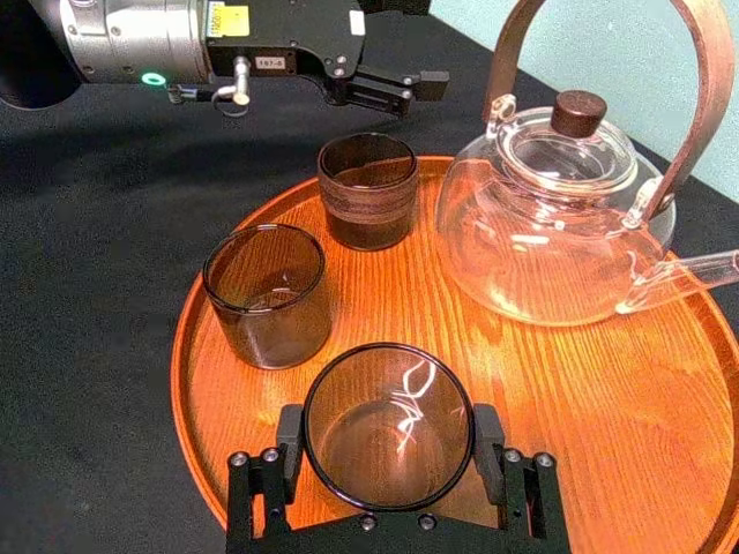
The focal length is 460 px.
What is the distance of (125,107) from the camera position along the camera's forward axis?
496mm

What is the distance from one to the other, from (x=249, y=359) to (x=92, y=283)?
152 millimetres

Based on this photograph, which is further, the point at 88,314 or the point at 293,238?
the point at 88,314

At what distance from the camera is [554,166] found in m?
0.250

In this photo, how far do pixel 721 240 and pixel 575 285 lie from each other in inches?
6.76

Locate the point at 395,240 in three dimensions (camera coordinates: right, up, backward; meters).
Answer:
(0.017, 0.032, -0.335)

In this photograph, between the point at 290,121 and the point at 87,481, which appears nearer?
the point at 87,481

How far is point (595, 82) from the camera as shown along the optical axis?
1.523 ft

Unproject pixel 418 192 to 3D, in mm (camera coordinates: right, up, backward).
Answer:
(39, 77, -381)

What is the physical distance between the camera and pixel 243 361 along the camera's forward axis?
273 mm

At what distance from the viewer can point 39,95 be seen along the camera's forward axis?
0.975ft

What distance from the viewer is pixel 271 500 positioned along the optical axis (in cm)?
14.5

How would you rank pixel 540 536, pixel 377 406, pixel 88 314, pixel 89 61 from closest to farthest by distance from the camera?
pixel 540 536 < pixel 377 406 < pixel 89 61 < pixel 88 314

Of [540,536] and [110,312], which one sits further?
[110,312]

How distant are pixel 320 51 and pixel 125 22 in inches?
4.50

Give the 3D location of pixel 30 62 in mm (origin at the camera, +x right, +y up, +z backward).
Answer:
(-211, 136, -278)

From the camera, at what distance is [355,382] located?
0.199 m

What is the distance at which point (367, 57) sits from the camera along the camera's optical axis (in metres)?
0.569

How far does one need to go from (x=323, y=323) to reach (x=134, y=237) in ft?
0.622

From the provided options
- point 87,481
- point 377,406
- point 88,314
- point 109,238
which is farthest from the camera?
point 109,238

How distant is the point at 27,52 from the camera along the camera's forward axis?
0.894 feet

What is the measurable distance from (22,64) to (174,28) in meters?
0.099

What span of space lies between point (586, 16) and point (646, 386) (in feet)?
1.250
